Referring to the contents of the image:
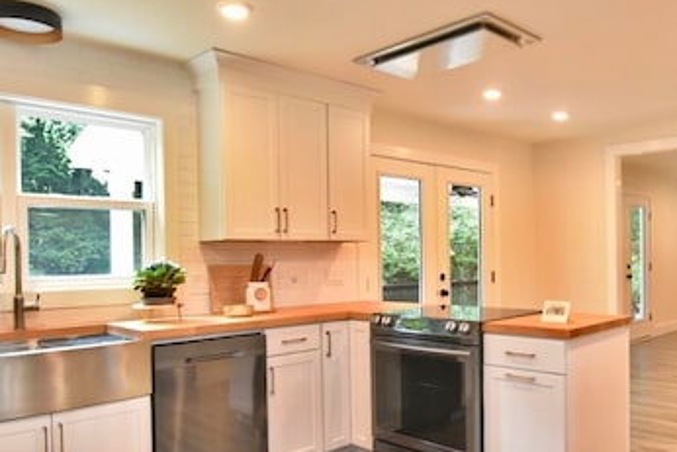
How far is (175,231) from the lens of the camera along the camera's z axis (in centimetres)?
370

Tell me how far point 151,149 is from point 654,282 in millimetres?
7123

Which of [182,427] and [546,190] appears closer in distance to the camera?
[182,427]

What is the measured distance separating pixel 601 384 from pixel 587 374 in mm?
153

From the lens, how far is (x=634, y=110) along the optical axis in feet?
15.7

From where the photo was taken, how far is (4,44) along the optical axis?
322 cm

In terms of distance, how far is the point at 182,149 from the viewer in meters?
3.76

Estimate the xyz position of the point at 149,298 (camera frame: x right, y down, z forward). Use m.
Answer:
(-0.98, 0.39, 3.34)

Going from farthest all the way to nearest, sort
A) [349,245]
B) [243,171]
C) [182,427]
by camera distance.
1. [349,245]
2. [243,171]
3. [182,427]

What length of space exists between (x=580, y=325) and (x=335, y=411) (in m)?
1.61

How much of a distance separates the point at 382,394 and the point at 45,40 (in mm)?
2449

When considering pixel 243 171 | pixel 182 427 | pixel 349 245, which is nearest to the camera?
pixel 182 427

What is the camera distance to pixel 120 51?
358 cm

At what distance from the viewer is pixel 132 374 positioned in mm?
2860

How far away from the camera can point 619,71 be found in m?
3.76

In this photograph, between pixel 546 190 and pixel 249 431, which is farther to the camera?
pixel 546 190

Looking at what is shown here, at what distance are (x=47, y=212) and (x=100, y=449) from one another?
130 centimetres

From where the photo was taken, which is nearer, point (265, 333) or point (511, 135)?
point (265, 333)

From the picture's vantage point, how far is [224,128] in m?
3.61

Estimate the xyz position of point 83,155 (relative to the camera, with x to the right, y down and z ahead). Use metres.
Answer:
(-1.37, -0.37, 3.53)

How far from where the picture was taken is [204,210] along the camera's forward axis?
3.75 m

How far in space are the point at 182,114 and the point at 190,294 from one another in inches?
42.0

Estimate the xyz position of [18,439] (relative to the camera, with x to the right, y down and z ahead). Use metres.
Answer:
(-1.27, 0.87, 2.57)
